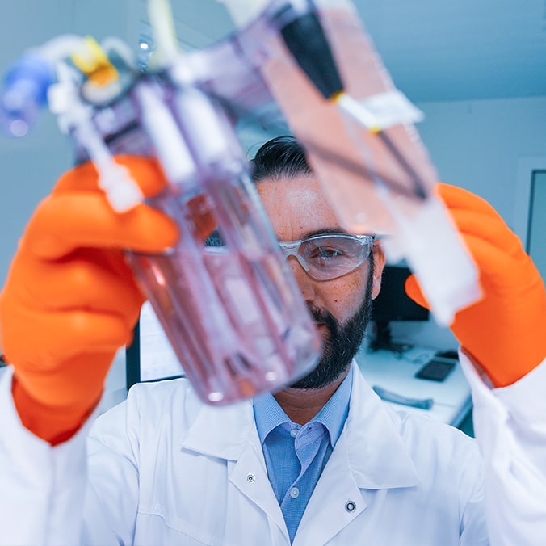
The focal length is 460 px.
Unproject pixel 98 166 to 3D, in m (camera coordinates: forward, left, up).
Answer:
(0.31, 0.12, 0.07)

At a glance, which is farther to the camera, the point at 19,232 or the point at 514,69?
the point at 514,69

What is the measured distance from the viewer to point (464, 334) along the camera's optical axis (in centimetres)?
55

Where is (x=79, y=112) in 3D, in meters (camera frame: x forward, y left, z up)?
(0.30, 0.13, 0.10)

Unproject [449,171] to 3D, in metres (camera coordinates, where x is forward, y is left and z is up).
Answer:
(3.24, -1.25, 0.72)

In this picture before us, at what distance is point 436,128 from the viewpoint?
3.23 meters

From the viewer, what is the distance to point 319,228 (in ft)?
2.63

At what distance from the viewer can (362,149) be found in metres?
0.32

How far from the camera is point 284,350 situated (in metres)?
0.35

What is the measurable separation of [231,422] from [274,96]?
0.72 metres

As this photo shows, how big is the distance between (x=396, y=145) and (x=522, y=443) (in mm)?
414

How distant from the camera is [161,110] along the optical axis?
29 cm

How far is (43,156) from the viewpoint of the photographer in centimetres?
105

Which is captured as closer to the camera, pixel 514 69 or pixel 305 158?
pixel 305 158

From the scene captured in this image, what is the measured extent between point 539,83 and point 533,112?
1.14ft

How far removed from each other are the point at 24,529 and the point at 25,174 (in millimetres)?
779

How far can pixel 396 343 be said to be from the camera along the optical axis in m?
3.19

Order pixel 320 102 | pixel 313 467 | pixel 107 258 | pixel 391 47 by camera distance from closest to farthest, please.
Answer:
1. pixel 320 102
2. pixel 107 258
3. pixel 313 467
4. pixel 391 47

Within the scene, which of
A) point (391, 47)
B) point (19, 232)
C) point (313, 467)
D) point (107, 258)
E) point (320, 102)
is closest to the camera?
point (320, 102)

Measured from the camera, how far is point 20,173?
1005 mm

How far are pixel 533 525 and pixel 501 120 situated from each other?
309 cm

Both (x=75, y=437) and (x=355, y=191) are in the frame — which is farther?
(x=75, y=437)

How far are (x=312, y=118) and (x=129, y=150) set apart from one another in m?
0.13
